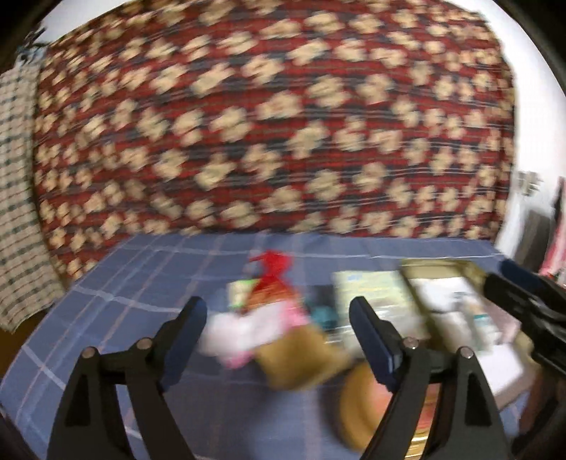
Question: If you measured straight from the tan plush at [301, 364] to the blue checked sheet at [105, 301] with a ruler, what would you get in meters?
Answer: 0.335

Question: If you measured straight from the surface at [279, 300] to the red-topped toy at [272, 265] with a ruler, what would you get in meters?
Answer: 0.049

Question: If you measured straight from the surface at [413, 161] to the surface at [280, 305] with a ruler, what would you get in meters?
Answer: 0.479

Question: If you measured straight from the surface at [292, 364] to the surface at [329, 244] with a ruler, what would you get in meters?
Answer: 0.354

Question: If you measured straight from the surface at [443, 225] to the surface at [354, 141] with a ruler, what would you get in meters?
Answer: 0.383

